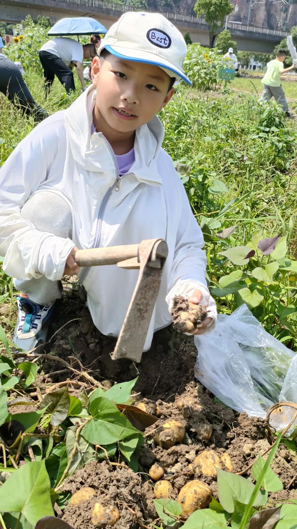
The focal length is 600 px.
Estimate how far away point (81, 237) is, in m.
1.588
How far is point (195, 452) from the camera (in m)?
1.390
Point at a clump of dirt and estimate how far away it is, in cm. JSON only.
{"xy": [187, 315], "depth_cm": 142.0}
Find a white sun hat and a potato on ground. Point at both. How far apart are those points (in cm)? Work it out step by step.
White sun hat: pixel (147, 42), depth ≈ 143.6 cm
Potato on ground: pixel (209, 463), depth ≈ 132.5 cm
Offset in the image plane ≈ 98.0 cm
Depth offset = 143.6 - 132.5 = 11.1 cm
Distance = √(offset in the image plane² + depth offset²) = √(98.0² + 11.1²) = 98.6 cm
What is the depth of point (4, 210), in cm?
154.9
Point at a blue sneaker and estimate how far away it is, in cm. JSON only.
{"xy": [32, 323], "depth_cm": 168.6}
